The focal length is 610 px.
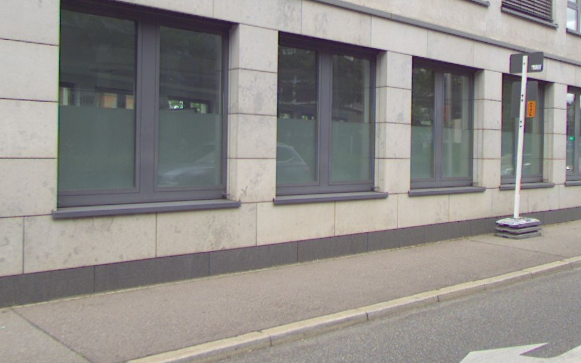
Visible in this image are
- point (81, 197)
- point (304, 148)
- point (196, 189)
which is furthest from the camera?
point (304, 148)

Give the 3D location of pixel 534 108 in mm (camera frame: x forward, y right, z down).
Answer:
(10400, 4115, -1196)

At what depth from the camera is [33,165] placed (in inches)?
211

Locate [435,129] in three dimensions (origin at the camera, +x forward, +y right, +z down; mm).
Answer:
(9817, 2313, -800)

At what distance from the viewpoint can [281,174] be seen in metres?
7.67

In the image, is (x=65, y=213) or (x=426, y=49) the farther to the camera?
(x=426, y=49)

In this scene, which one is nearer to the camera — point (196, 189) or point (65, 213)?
point (65, 213)

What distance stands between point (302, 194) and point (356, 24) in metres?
2.39

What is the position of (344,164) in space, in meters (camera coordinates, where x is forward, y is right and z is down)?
(8.45, 0.73, -0.23)

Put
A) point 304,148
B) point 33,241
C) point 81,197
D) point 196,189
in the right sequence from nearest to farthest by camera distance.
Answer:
point 33,241
point 81,197
point 196,189
point 304,148

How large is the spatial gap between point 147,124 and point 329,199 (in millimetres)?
2708

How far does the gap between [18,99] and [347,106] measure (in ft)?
14.9

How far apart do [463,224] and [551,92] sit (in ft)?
13.5

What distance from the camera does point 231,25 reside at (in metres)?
6.97

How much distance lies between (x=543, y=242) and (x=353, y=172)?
11.5 feet

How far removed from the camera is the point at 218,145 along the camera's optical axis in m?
7.11

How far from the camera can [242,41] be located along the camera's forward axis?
6.92 m

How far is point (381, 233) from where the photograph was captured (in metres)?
8.71

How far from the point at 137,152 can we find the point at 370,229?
3.69m

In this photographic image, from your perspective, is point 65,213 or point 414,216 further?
point 414,216

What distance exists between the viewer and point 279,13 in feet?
23.7

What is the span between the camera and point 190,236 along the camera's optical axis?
6.55 meters

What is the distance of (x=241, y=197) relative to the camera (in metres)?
6.97
